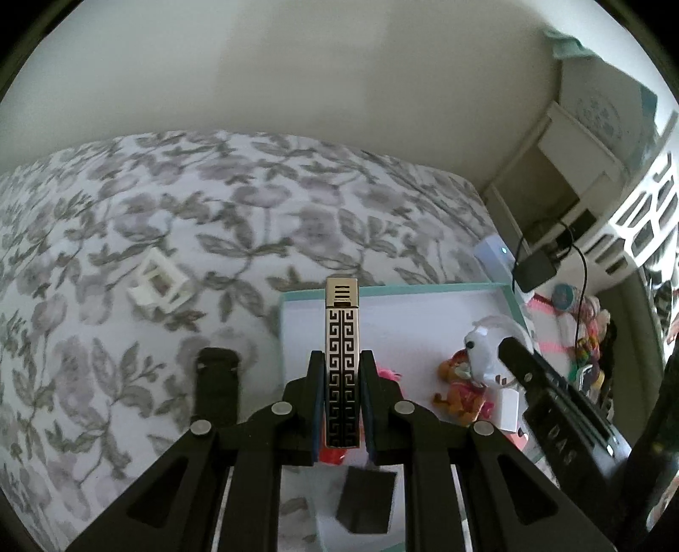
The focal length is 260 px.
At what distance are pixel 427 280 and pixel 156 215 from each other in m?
0.319

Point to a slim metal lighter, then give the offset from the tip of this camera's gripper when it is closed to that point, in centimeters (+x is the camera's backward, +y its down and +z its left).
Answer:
[342, 339], offset (1.4, -1.3, -0.2)

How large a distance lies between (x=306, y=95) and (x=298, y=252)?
0.293 meters

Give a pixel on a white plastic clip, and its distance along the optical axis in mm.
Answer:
(158,285), 179 mm

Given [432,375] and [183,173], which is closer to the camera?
[432,375]

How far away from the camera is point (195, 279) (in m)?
0.212

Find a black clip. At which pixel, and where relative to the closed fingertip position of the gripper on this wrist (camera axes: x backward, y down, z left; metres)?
(217, 373), offset (-0.031, 0.022, 0.084)

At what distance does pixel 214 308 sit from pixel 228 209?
11.1 centimetres

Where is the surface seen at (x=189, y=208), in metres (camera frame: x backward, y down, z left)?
(-0.243, -0.092, 0.163)

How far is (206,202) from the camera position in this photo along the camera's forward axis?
249 millimetres

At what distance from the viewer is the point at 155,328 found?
182 millimetres

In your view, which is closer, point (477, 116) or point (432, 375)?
point (432, 375)

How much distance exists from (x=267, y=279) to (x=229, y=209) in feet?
0.300

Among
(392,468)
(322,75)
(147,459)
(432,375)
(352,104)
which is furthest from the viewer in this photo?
(352,104)

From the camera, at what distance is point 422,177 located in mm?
405

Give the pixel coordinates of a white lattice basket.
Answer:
[644, 221]

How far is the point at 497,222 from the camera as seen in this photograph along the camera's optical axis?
49.1 centimetres

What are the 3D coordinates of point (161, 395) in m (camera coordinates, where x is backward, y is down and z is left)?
(-0.159, 0.082, 0.140)

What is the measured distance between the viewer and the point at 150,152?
0.270 m

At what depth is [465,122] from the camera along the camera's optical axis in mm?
382

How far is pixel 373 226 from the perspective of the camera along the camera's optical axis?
29.3cm

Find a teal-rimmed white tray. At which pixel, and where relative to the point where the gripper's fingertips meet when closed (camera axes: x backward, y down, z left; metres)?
(382, 291), offset (-0.103, -0.036, -0.040)
